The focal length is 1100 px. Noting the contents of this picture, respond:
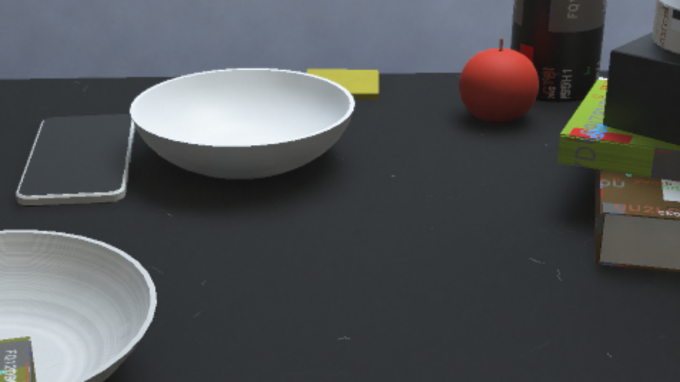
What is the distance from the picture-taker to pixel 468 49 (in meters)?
1.253

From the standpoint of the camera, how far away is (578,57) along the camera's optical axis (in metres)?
0.911

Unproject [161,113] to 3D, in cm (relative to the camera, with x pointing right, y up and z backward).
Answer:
(-13.7, 6.0, -83.5)

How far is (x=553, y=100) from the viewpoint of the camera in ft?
3.041

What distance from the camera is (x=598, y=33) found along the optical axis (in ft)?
2.997

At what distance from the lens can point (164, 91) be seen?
2.763ft

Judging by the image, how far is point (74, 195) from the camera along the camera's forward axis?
742 millimetres

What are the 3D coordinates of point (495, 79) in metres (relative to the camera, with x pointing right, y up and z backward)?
(0.118, 0.086, -0.853)

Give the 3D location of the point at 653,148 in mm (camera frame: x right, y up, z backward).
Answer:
(193, 26, -698)

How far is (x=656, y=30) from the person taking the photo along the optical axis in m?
0.705

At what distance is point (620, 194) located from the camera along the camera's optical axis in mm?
682

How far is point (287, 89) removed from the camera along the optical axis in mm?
868
